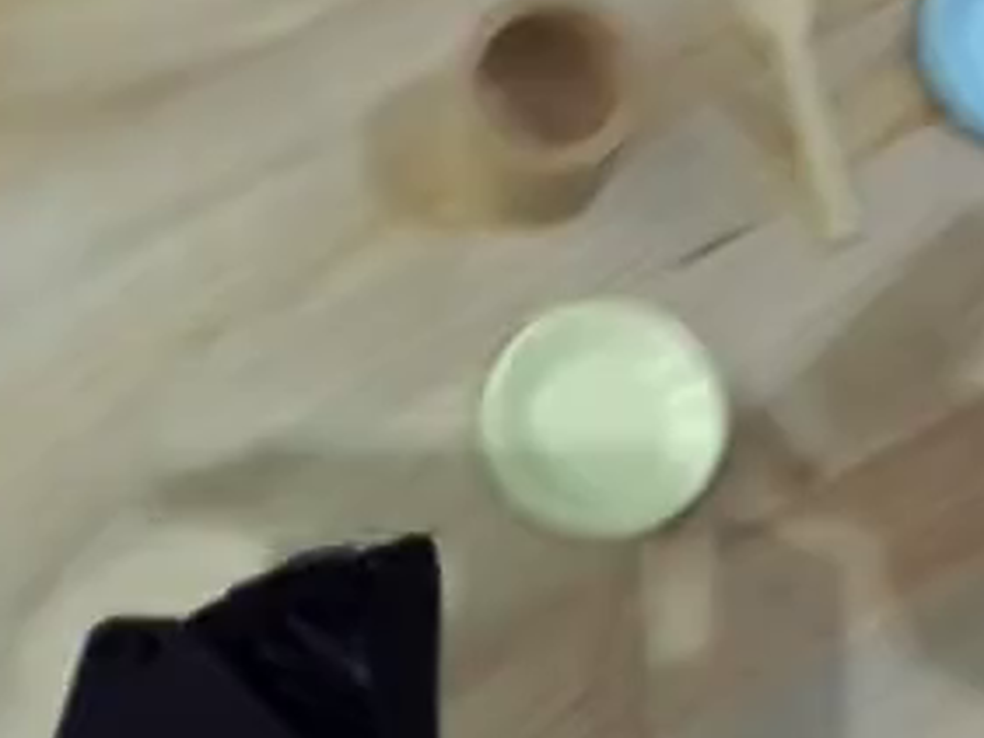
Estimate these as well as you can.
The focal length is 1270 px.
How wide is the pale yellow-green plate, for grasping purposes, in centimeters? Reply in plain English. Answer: The pale yellow-green plate is approximately 8.1 centimetres in width.
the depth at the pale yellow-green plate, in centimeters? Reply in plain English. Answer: From the lens, the pale yellow-green plate is about 42.7 centimetres away.
